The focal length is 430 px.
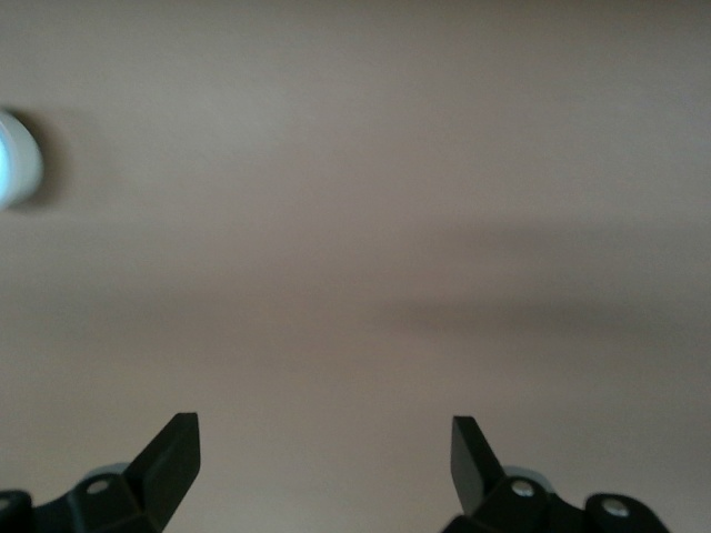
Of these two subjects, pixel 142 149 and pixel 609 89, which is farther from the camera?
pixel 142 149

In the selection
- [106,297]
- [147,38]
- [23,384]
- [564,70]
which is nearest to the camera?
[564,70]

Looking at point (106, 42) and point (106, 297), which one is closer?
point (106, 42)

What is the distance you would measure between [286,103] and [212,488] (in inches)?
20.03

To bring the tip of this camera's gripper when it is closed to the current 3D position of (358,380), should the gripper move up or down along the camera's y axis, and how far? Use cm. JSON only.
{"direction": "down", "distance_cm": 7.7}

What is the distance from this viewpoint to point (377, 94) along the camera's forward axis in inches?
17.46

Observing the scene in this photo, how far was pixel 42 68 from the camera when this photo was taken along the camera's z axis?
471mm

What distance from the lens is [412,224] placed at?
47.0 centimetres

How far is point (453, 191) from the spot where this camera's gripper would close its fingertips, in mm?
345

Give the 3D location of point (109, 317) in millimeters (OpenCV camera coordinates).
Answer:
(-313, 61, 536)

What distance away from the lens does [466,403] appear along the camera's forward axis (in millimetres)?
517

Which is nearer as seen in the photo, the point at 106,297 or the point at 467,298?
the point at 467,298

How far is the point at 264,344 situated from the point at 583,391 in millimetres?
382

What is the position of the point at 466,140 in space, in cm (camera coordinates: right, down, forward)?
(11.2, -13.3, 44.5)

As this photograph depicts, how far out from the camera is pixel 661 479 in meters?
0.516

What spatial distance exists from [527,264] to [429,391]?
0.617ft

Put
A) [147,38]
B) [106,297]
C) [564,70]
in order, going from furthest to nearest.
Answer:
[106,297]
[147,38]
[564,70]

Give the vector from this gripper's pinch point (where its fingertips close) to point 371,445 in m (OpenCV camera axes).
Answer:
(0.028, 0.166, 0.381)

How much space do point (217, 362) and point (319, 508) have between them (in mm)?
243

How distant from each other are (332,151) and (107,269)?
312 mm

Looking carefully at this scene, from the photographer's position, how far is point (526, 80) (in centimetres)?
42.7

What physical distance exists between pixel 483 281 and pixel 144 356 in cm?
42.9

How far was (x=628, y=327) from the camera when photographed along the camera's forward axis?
47.6 cm

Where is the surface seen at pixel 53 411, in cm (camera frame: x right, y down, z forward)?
(-41.4, 19.5, 57.8)

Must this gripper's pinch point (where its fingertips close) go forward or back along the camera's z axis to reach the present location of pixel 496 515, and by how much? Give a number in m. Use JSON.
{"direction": "back", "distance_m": 0.069}

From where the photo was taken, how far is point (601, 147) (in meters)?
0.435

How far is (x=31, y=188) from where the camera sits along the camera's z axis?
497 mm
